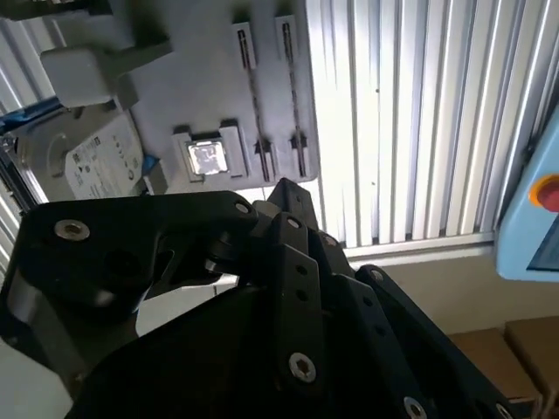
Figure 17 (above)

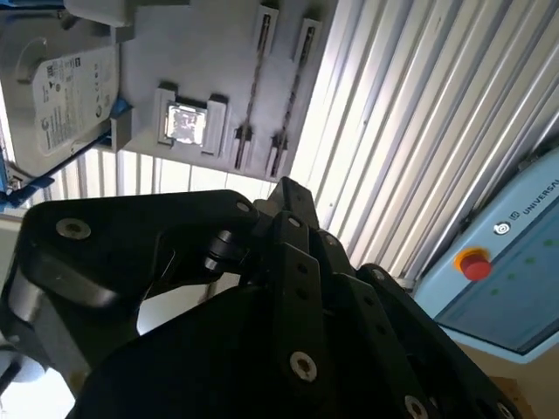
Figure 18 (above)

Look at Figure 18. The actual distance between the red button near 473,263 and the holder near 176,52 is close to thirty-six centimetres.
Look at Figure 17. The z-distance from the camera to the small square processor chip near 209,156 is thirty-four centimetres.
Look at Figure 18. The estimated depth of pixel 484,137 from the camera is thirty-four centimetres.
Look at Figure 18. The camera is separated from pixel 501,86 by thirty-two centimetres.
